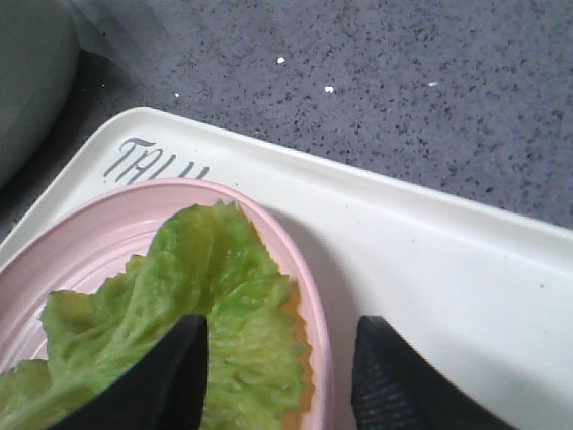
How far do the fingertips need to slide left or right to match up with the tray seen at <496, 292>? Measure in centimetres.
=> 6.5 cm right
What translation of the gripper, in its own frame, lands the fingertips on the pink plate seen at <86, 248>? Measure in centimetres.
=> 9.7 cm left, 2.8 cm down, 13.1 cm forward
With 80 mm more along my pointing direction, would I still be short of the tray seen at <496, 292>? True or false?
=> false
